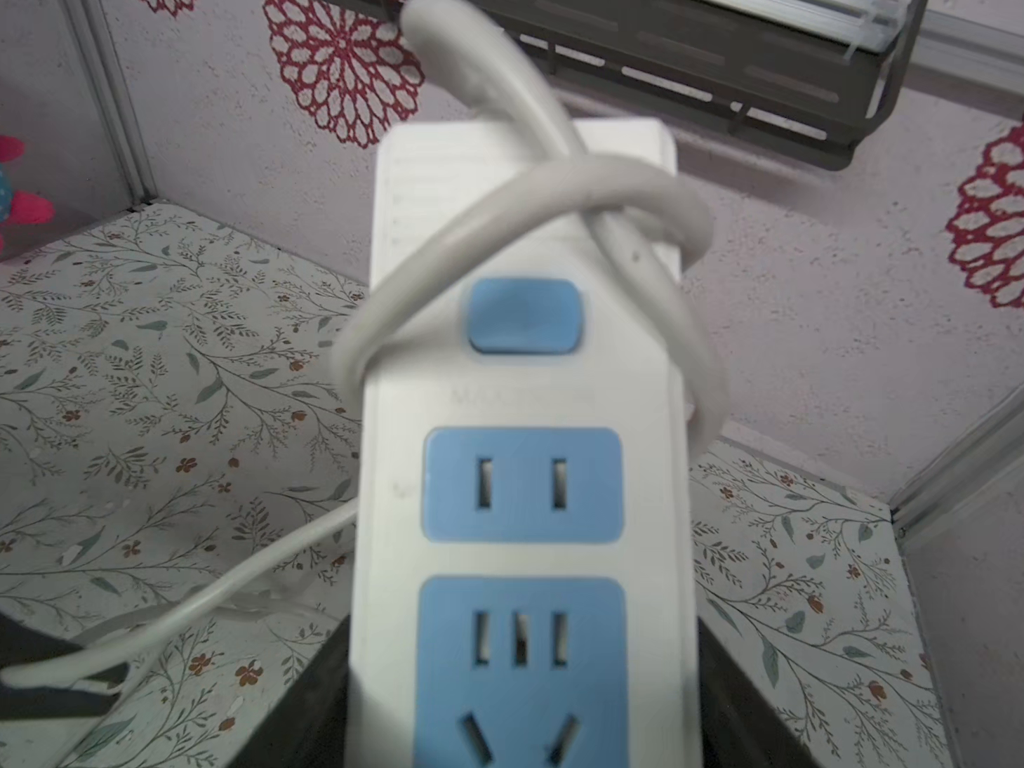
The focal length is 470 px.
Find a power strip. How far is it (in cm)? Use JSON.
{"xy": [521, 393], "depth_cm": 7.8}
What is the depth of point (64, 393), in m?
0.478
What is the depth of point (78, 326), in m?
0.544
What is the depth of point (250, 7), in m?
0.562
